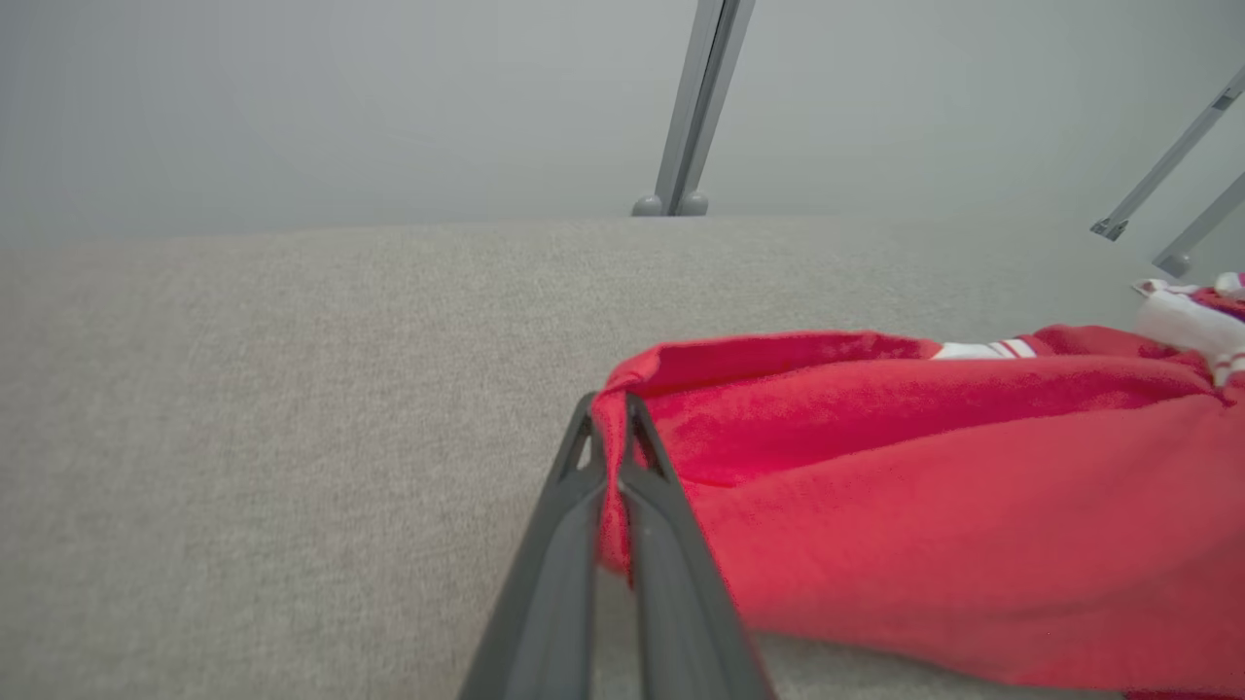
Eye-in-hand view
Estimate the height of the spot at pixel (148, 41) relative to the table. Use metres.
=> Its height is 0.04 m.
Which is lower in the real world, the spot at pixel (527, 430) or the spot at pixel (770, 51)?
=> It's the spot at pixel (527, 430).
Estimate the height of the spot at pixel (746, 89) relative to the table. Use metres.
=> It's 0.02 m up.
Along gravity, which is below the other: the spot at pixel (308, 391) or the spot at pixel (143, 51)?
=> It's the spot at pixel (308, 391).
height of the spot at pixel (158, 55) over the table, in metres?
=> It's 0.03 m up.
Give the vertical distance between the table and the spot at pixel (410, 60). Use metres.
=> It's 0.03 m up.
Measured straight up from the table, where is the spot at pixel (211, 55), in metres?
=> It's 0.03 m up.
